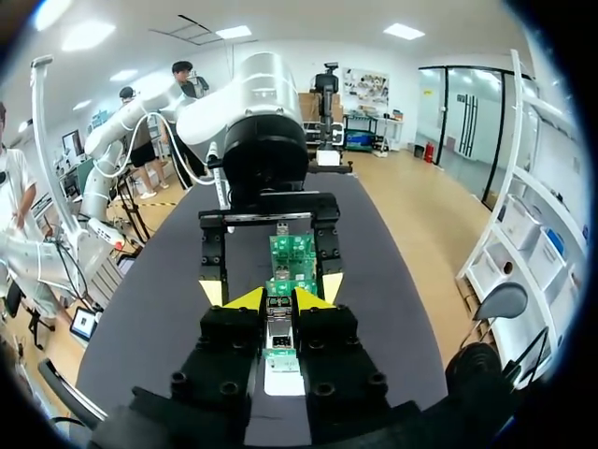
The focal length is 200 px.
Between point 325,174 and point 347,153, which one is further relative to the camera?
point 347,153

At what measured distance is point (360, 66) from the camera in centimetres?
279.6

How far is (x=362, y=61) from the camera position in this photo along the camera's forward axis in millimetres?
2716

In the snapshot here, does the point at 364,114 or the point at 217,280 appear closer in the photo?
the point at 217,280

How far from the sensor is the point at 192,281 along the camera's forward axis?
373mm

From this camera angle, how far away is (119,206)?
218.5 cm

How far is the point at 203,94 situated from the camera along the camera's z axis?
3.135 metres

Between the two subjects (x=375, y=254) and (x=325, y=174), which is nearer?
(x=375, y=254)

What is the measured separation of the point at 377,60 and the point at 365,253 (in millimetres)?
4230

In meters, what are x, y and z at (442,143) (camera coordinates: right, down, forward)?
(3.086, -1.485, 2.796)

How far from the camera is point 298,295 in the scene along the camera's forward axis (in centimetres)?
10.6

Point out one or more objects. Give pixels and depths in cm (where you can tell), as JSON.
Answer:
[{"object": "module", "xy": [278, 329]}, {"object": "card", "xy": [291, 255], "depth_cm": 28.0}]

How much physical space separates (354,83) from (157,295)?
4.192 m

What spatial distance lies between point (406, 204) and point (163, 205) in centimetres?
297.1

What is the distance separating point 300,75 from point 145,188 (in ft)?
10.828

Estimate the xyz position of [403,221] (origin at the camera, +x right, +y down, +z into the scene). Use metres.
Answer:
(1.143, 0.028, 1.702)

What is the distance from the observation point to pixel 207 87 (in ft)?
10.203

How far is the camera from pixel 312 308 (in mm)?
91
